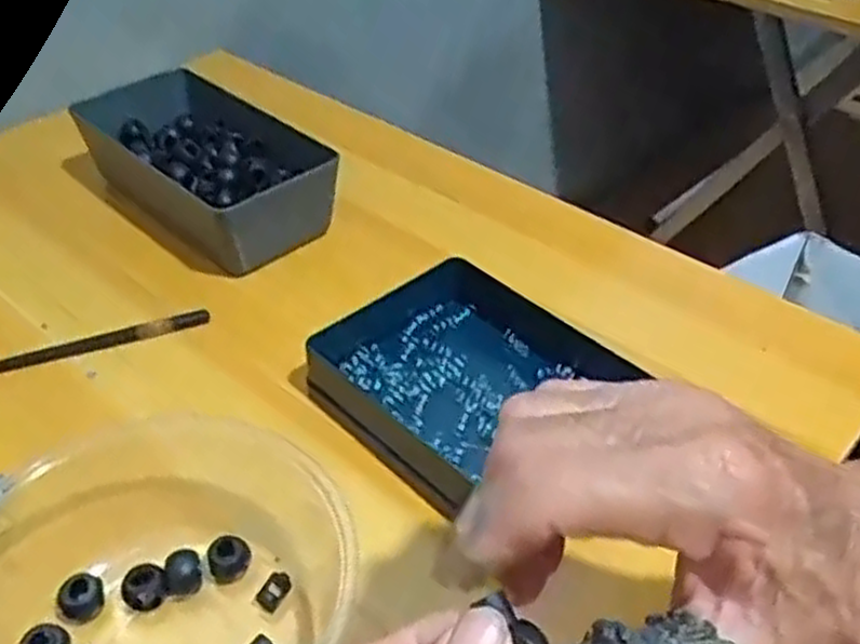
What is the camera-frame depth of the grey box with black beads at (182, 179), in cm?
54.2
